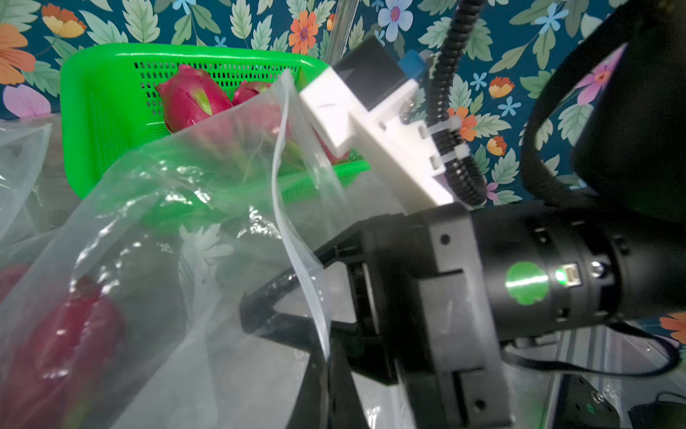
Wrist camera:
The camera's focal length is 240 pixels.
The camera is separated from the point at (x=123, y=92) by 334 millimeters.
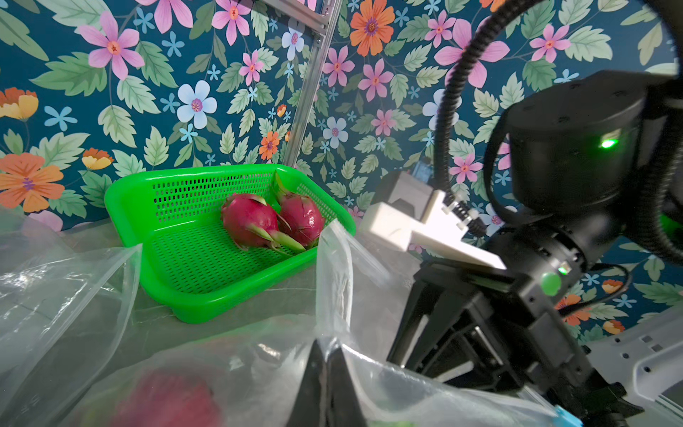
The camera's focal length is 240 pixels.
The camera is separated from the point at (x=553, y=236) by 161 millimeters.
